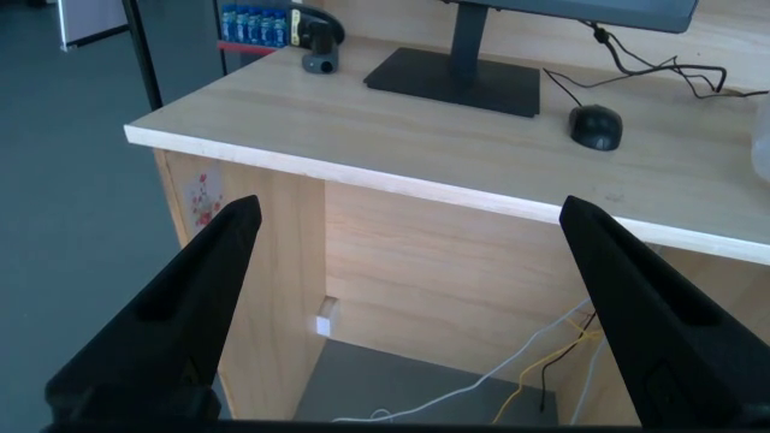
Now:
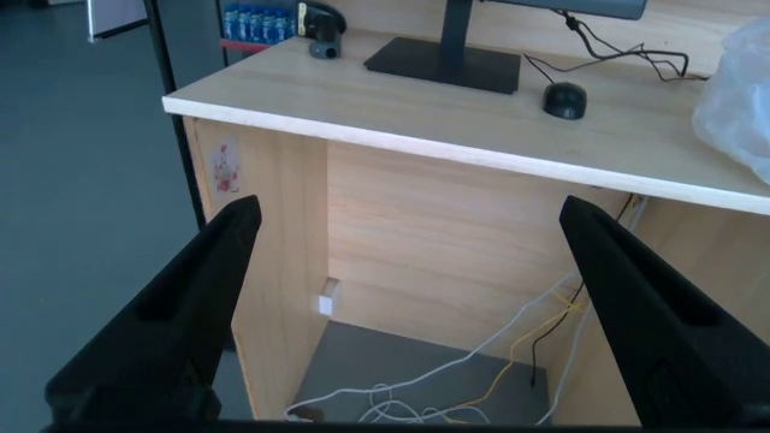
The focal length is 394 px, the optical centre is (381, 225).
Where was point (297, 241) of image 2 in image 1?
[292, 264]
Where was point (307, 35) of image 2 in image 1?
[301, 45]
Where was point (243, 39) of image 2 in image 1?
[241, 40]
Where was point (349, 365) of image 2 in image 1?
[348, 388]
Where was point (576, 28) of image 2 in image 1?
[606, 41]
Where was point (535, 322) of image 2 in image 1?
[546, 347]
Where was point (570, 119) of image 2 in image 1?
[603, 150]
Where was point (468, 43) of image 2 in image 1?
[481, 55]
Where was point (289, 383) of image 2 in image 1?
[284, 411]
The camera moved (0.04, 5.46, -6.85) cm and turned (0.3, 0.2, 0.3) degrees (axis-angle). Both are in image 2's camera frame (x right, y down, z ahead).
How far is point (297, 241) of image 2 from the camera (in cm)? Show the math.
In image 1: (292, 264)
Lens distortion: small
Without the rotation = (292, 264) rotated by (-0.3, -0.2, -0.3) degrees = (291, 267)
Disparity in y = 267 - 241 = 26 px
Pixels from centre = 267 - 225 = 42 px
Depth = (focal length · move down - pixels from centre · move ahead) / disparity = (394 · 5.46 - 42 · (-6.85)) / 26 = (2151.24 - (-287.7)) / 26 = 2438.94 / 26 = 93.8 cm
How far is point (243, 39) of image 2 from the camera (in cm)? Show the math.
In image 1: (241, 40)
Lens distortion: small
Without the rotation = (241, 40) rotated by (-0.3, -0.2, -0.3) degrees = (239, 43)
Disparity in x = 239 - 243 = -4 px, too small to triangulate
Depth ≈ 185.5 cm
